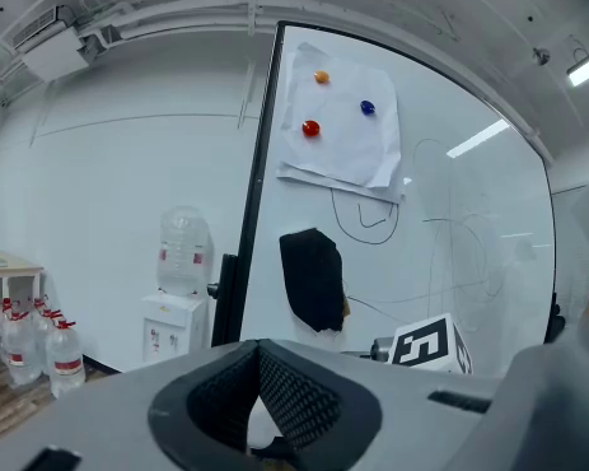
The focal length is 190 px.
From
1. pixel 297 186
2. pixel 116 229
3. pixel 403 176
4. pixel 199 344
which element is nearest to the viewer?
pixel 297 186

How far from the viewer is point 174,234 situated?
89.3 centimetres

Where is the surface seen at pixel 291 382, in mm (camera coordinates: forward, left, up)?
(69, -1, -62)

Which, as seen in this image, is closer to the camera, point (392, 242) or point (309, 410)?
point (309, 410)

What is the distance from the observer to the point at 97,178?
39.58 inches

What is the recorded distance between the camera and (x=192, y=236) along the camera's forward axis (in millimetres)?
941

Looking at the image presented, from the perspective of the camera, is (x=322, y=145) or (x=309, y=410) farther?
(x=322, y=145)

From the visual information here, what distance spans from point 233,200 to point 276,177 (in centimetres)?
93.7

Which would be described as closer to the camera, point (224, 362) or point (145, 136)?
point (224, 362)

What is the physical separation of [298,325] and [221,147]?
1.288m

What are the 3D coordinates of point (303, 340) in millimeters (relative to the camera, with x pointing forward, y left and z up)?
(266, -18, -155)

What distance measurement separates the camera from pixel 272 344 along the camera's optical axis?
3.85 inches

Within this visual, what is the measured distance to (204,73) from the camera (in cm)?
127.0

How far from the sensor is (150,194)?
3.474ft

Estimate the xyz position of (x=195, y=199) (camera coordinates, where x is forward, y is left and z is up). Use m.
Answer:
(1.103, 0.621, 0.241)

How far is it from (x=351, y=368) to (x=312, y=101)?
1.259ft

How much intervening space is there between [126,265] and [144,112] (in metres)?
1.274

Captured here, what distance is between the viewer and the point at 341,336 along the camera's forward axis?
10.93 inches

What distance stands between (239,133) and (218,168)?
1.043 ft

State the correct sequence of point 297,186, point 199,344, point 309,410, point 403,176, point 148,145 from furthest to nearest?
point 148,145 → point 199,344 → point 403,176 → point 297,186 → point 309,410

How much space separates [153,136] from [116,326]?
1.453 metres

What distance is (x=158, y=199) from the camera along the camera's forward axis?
3.483ft

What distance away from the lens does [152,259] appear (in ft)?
3.245
